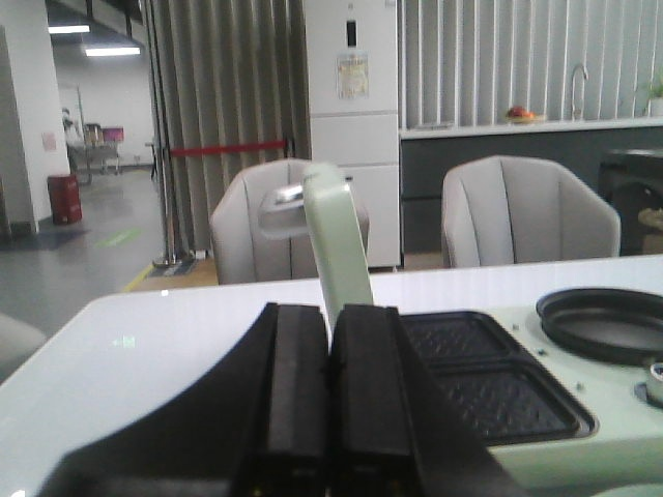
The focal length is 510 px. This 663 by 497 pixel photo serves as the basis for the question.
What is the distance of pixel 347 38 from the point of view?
116.87 inches

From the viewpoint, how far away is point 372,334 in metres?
0.100

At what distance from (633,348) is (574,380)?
0.064 metres

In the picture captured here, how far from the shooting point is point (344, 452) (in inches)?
2.77

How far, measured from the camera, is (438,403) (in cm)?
8.1

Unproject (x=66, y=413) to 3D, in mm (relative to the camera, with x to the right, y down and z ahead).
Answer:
(-276, 196, 532)

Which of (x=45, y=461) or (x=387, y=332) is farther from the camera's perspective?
(x=45, y=461)

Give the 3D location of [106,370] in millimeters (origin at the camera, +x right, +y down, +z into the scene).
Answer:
(-275, 176, 623)

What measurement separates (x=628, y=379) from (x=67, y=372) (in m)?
0.606

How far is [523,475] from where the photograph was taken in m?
0.364

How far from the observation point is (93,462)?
62 mm

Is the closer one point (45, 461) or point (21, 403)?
point (45, 461)

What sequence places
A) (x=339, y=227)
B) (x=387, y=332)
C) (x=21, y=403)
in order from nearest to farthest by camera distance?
1. (x=387, y=332)
2. (x=339, y=227)
3. (x=21, y=403)

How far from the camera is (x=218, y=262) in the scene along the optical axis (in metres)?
1.498

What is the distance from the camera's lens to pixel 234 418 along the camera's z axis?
0.072 metres

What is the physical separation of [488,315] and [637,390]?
0.591 ft

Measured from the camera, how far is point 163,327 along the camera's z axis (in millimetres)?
749

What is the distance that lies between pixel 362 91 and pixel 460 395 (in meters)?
2.748

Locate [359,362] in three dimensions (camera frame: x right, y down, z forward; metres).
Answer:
(0.005, 0.024, 0.090)

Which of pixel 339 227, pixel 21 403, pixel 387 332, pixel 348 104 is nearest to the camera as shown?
pixel 387 332

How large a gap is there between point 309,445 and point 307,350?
0.026 meters

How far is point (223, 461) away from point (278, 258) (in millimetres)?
1530

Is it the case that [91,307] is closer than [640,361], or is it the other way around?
[640,361]
